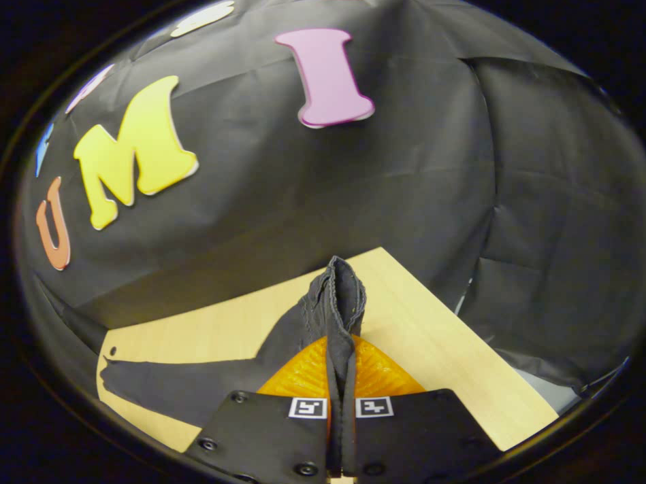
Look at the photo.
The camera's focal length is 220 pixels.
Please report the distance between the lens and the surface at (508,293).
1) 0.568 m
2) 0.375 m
1

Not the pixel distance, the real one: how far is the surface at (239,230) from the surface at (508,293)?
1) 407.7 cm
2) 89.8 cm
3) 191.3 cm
2

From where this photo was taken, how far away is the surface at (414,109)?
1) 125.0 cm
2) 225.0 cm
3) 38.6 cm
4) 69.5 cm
3

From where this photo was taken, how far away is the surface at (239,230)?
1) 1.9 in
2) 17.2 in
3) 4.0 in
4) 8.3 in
2

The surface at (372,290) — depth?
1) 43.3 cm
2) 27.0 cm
1

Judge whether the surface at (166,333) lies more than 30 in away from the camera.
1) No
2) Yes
1

